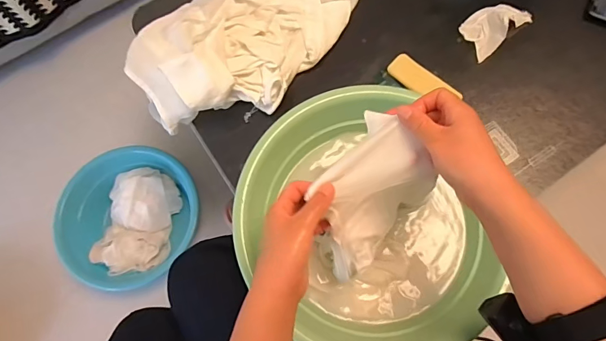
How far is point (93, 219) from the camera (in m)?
0.930
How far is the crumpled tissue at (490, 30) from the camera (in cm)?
69.3
